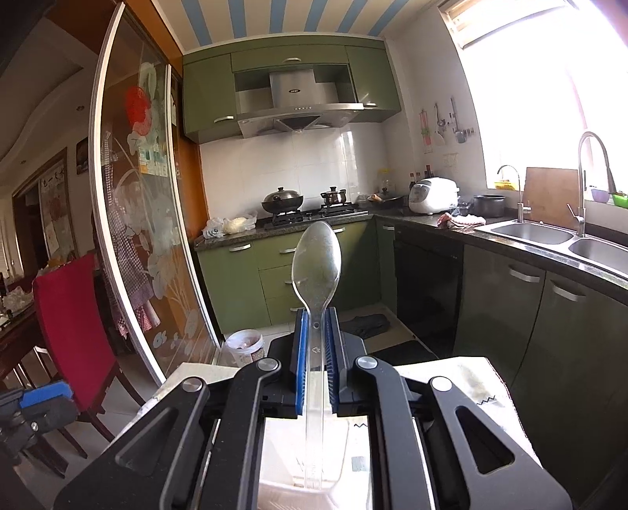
- camera depth of the spot at column 404, row 73: 151 cm
- the spot at column 496, row 350 distance to camera: 68 cm
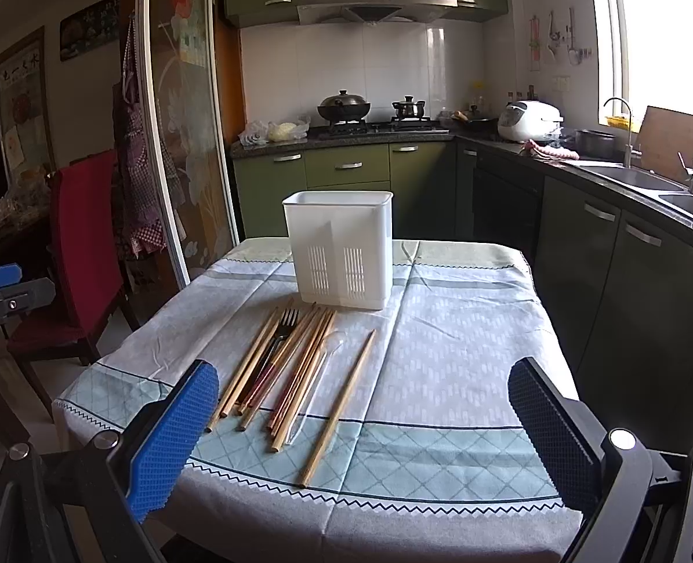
- camera depth of the spot at column 341, row 175: 194 cm
- the spot at column 365, row 546 distance to camera: 22 cm
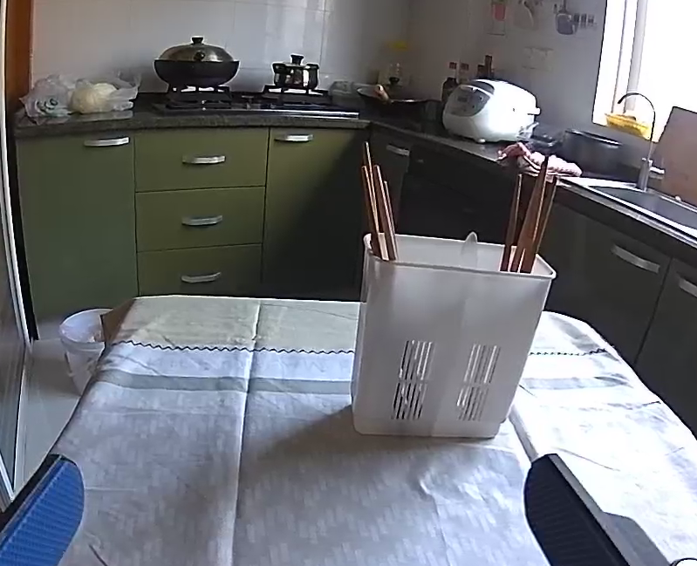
- camera depth of the spot at column 432, row 20: 229 cm
- the spot at column 372, row 407 distance to camera: 43 cm
